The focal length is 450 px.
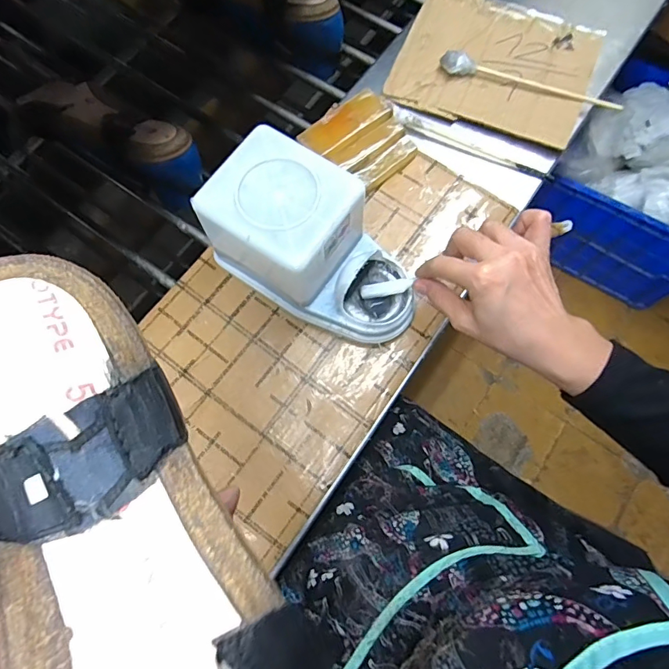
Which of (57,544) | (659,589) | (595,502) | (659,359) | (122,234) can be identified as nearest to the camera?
(57,544)

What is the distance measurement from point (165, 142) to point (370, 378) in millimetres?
324

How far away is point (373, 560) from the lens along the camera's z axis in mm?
379

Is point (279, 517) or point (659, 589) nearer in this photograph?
point (659, 589)

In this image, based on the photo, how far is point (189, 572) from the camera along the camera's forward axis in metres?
0.13

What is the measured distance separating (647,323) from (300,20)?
4.007 ft

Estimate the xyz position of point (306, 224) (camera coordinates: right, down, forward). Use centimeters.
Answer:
(-2.1, -8.4, 34.4)

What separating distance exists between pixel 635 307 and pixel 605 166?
16.80 inches

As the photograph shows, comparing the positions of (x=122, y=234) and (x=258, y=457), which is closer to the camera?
(x=258, y=457)

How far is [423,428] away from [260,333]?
21.7 centimetres

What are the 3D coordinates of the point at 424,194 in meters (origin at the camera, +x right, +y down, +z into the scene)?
(0.092, -0.144, 0.471)

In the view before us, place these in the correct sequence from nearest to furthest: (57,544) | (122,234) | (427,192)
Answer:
(57,544), (427,192), (122,234)

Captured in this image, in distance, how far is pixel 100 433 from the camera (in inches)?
5.52

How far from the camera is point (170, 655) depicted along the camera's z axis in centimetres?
12.2

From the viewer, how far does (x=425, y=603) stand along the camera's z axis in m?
0.32

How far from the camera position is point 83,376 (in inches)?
5.68

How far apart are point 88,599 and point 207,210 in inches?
11.14

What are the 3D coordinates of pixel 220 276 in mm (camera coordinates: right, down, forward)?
(-113, -57, 443)

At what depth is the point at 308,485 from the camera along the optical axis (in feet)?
1.27

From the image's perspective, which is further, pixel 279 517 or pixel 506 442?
pixel 506 442

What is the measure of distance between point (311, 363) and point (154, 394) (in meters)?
0.27

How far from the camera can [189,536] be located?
137 millimetres

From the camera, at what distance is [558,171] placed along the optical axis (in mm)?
1086
